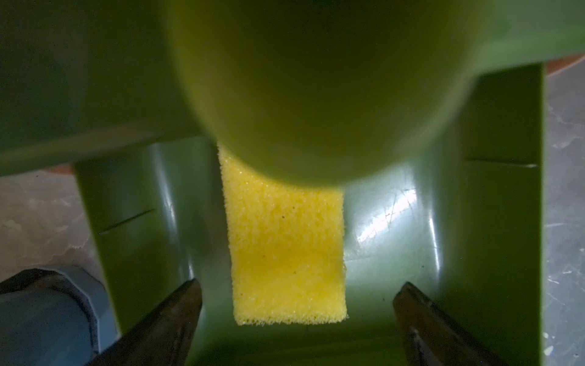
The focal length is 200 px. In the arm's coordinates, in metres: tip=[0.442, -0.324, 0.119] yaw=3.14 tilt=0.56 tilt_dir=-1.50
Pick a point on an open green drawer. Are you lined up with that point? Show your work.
Open green drawer: at (395, 247)
Going straight down, the gripper lands at: (295, 280)
Offset right in the image ≈ 0.066 m
Offset up in the image ≈ 0.009 m
Image right, in the arm's axes = (cos(yaw), sin(yaw)) = (cos(3.14), sin(3.14)) = (-1.000, 0.002)
Image up, in the arm's axes = (-sin(yaw), cos(yaw)) = (-0.002, -1.000)
Move = offset right * image right + offset up * image up = 0.066 * (-1.000, 0.002) + 0.009 * (-0.002, -1.000) = (-0.066, -0.009) m
Goal = tip + move = (0.442, -0.324) + (-0.066, -0.009) = (0.376, -0.333) m
Distance to move = sqrt((-0.066)^2 + (-0.009)^2) = 0.067 m
Lined up (within 0.02 m)? 0.067 >= 0.02, so no
